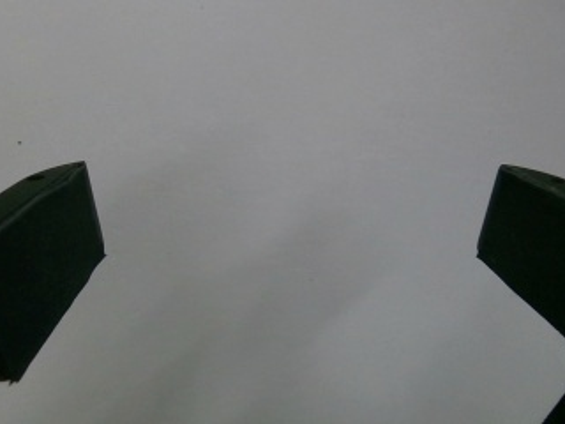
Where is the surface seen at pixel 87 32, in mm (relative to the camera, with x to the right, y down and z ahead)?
(-126, -116, 242)

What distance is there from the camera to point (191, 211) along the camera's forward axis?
186 mm

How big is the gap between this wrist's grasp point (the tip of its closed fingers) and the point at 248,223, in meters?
0.08

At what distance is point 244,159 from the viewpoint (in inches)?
8.07

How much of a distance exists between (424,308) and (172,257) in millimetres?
117

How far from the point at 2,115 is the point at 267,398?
0.20m

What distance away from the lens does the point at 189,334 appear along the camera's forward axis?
15.7 centimetres

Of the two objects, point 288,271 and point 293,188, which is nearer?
point 288,271

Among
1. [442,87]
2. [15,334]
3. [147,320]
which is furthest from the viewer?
[442,87]

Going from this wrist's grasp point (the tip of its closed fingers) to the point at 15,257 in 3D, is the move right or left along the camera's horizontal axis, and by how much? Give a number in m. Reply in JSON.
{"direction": "left", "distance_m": 0.045}

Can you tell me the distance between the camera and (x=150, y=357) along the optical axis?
15.1 centimetres

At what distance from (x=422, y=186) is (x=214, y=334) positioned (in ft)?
0.44

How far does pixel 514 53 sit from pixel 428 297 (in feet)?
0.68

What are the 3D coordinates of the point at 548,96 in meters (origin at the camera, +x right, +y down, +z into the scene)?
(0.176, -0.077, 0.259)

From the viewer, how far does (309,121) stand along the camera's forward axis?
22.4cm

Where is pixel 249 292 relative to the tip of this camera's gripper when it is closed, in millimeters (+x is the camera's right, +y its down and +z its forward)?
(-15, 40, 62)

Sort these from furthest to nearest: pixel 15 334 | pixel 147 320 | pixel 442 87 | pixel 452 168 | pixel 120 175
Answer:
1. pixel 442 87
2. pixel 452 168
3. pixel 120 175
4. pixel 147 320
5. pixel 15 334

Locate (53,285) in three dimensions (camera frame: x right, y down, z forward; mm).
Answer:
(-44, 14, 71)

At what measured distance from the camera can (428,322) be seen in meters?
0.17

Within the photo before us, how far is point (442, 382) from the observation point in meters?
0.16

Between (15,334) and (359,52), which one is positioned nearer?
(15,334)

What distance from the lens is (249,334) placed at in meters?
0.16

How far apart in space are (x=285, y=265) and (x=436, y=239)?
0.257ft

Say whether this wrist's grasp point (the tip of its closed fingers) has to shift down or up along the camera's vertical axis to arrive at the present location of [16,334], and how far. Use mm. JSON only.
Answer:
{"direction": "down", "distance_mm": 25}

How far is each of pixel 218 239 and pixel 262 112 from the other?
0.281 ft

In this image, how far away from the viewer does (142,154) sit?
7.86 inches
